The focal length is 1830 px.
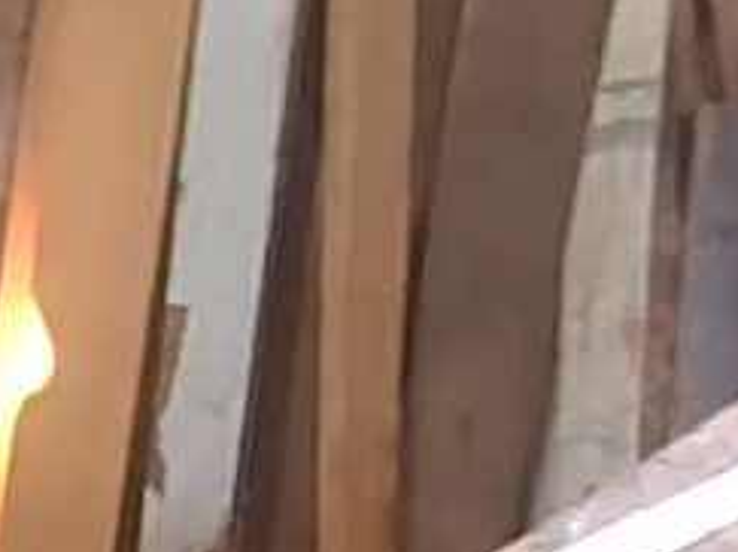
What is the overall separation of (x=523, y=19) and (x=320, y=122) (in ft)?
0.566

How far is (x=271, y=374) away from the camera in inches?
59.60

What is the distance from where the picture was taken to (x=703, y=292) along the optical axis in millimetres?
1676

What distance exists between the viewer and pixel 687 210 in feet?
5.502

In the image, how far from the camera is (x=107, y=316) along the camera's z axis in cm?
138.5

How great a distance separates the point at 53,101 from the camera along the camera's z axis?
1342mm

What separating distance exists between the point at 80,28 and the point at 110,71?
0.039m

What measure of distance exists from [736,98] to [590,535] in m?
0.631

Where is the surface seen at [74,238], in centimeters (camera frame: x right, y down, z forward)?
(-21.9, -2.8, 135.4)

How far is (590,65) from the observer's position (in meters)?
1.431

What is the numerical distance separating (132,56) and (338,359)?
31.6 cm

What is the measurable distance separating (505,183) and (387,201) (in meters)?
0.103

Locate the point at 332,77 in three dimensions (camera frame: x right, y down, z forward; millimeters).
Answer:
(-28, -151, 1400)

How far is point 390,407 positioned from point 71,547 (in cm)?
28.3

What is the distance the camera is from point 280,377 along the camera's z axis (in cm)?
151.3

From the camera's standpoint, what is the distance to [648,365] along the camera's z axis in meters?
1.663

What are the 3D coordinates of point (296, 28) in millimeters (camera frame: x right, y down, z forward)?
(-54, -182, 1353)

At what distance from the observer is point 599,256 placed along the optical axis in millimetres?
1576
